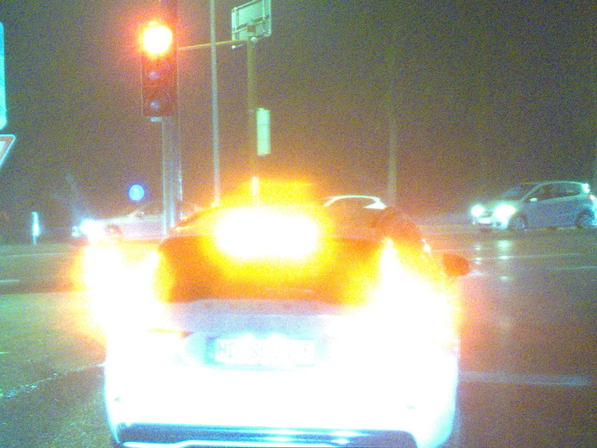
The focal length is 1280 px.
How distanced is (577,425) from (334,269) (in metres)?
3.31

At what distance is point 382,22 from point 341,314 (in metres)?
47.4

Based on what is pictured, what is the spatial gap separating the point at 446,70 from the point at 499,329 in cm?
3764

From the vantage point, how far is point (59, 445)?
25.8ft

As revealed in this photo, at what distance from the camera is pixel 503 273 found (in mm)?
21702

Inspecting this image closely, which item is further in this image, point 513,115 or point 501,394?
point 513,115

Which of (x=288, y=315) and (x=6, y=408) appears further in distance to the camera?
(x=6, y=408)

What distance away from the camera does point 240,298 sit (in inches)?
244

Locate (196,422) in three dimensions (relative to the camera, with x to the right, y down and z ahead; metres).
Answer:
(-0.47, 0.92, 5.96)

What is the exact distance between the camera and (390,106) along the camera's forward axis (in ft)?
166

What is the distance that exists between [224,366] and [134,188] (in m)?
45.8

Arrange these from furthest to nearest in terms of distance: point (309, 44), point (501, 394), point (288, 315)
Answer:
point (309, 44) → point (501, 394) → point (288, 315)

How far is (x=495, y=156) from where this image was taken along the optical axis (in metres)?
66.4

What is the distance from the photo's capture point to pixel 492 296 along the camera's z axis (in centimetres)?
1751

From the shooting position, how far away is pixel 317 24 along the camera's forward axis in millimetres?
64328

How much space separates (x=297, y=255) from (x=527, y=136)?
60048 millimetres

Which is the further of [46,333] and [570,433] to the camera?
[46,333]

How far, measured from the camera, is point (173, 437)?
19.7 ft

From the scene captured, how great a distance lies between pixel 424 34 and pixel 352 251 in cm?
4757

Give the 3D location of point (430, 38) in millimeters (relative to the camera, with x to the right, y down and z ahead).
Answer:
(5350, -7457, 51784)

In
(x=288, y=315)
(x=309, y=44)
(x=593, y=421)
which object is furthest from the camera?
(x=309, y=44)

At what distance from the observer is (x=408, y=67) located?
5134 centimetres

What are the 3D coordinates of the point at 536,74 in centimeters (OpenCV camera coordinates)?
(1212, -752, 6521)
